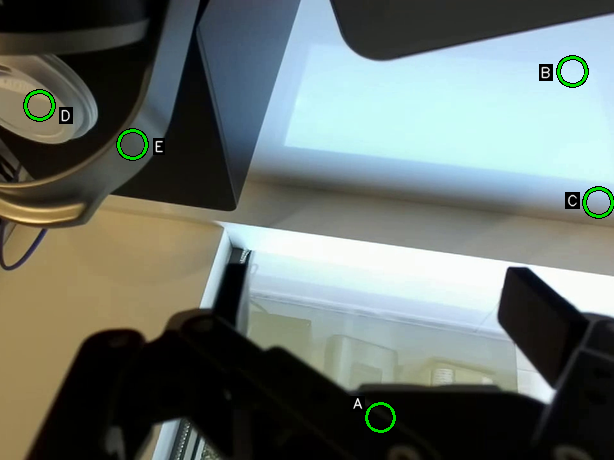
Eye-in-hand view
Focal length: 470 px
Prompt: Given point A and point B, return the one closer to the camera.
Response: Point A.

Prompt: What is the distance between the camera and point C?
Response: Around 0.865 meters.

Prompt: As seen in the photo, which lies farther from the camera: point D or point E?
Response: It would be point D.

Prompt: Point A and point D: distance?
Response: It comes to 0.328 meters.

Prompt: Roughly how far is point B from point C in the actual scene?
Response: I get 0.311 meters.

